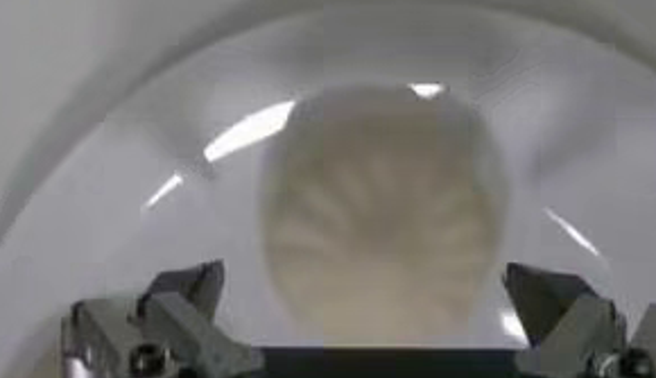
### Camera-to-spot at pixel <91, 127> range (inches)? Just the number.
11.0

### Can you tell how far the spot at pixel <471, 295> is from the camera (inches)? Just the number.
10.9

### How far is it from the spot at pixel <91, 127> over to the spot at pixel <482, 281> (inches)? Just the number.
6.2

### From this vantage point, how far off is the spot at pixel <105, 1> (inches)? Just the number.
10.9

### How far away does the spot at pixel <482, 281> sit from the point where this was shot (inches)? Just the number.
10.9

### What's the depth to the spot at pixel <259, 55> (inches)? Just the number.
10.1

### does the spot at pixel <68, 166> exceed 4 in in distance from the camera
(Y/N)
Y.

### Please tell me the depth of the spot at pixel <629, 189> as seen from the camera. I need it in inches. Just the number.
10.5

